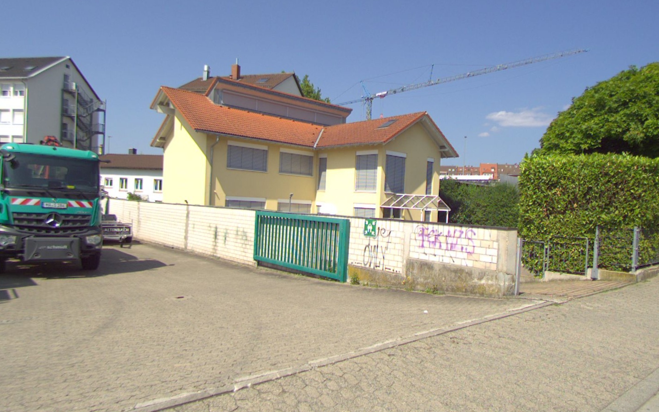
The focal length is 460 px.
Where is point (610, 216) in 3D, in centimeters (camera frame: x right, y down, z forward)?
(649, 23, 1058)

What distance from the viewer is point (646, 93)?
1218cm

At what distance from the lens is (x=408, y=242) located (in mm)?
9743

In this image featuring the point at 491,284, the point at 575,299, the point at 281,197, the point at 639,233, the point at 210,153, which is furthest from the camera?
the point at 281,197

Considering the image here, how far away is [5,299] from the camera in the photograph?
7.98m

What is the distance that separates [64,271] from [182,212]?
709 cm

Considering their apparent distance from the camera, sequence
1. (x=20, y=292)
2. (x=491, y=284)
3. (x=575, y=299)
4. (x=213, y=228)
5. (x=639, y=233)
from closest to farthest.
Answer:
1. (x=575, y=299)
2. (x=491, y=284)
3. (x=20, y=292)
4. (x=639, y=233)
5. (x=213, y=228)

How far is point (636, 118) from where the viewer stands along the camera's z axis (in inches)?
472

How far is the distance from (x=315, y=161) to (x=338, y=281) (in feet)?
69.5

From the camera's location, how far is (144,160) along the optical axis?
2226 inches

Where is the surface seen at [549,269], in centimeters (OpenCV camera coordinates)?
(595, 166, 1238)

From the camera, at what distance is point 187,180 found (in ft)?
93.0

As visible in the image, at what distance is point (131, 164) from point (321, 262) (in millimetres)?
49186

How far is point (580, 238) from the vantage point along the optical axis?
11.2 meters

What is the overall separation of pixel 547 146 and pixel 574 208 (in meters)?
3.08

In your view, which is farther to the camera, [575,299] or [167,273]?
[167,273]

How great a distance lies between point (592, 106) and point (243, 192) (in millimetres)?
19978

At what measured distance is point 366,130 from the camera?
97.1 feet

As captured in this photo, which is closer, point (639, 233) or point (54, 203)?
point (639, 233)

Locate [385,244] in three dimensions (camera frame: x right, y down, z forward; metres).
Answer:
(1.26, 0.83, 10.24)

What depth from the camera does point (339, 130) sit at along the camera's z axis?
32.5m

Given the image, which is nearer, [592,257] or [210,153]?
[592,257]

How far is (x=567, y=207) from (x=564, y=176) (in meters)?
0.74
